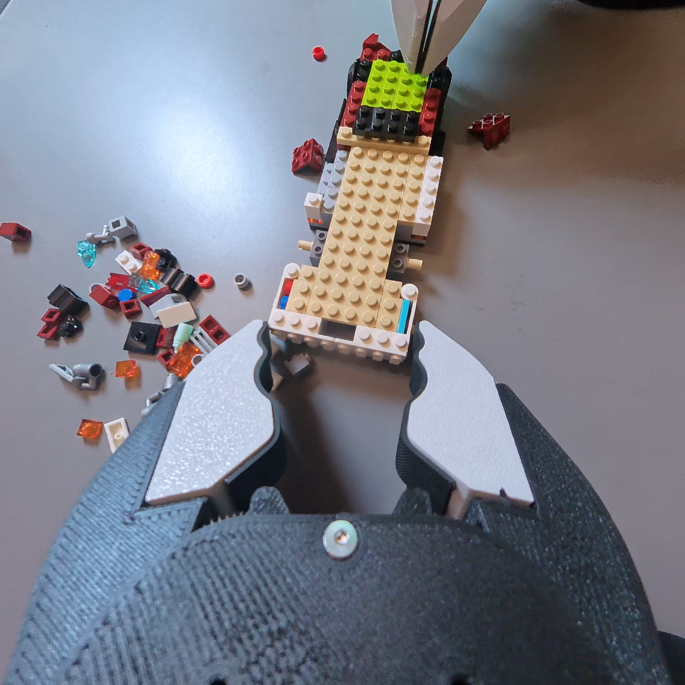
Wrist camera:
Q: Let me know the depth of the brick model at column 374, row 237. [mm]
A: 139
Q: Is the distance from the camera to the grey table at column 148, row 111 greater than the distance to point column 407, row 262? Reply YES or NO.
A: YES.
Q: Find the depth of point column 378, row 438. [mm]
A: 135
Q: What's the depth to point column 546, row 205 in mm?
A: 158
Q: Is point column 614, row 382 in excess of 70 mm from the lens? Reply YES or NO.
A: YES.
